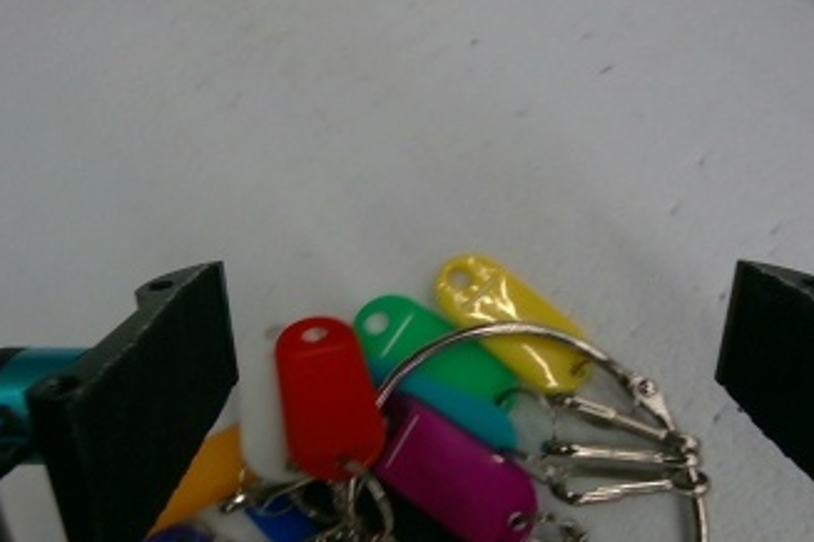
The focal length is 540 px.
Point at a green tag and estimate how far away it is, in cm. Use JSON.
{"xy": [397, 326], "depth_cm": 14.1}
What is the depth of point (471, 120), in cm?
17.3
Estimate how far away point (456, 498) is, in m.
0.12
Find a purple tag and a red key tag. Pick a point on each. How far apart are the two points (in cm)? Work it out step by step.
Purple tag: pixel (456, 481), depth ≈ 11.8 cm
Red key tag: pixel (332, 416), depth ≈ 12.2 cm
Gap in the image plane ≈ 3.1 cm
Depth gap = 12.2 - 11.8 = 0.4 cm
Total distance = √(gap in the image plane² + depth gap²) = √(3.1² + 0.4²) = 3.1 cm
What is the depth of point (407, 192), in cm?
16.6
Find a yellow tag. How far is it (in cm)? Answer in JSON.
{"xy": [481, 294], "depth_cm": 14.6}
